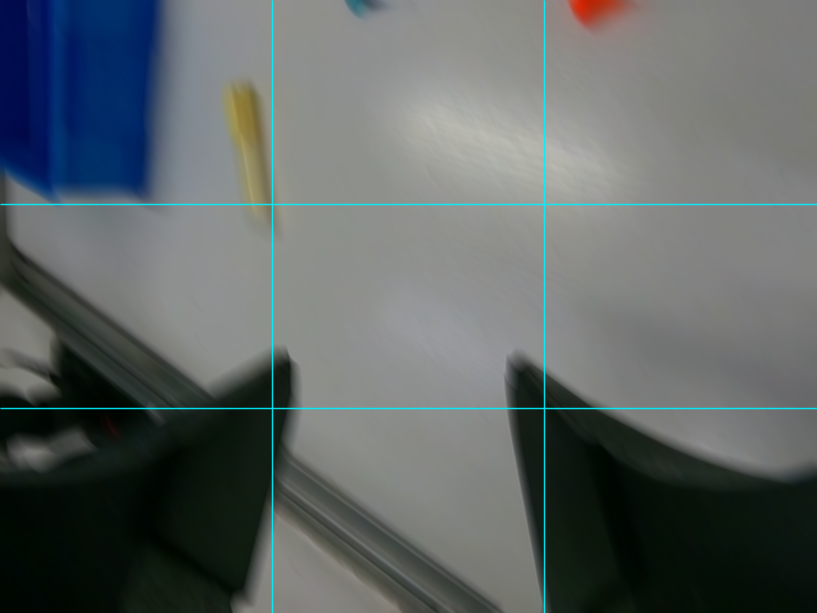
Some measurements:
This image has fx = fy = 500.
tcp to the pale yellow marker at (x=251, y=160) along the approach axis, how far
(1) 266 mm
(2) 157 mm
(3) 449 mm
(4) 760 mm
(1) 266 mm
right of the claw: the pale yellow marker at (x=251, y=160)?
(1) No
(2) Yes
(1) No
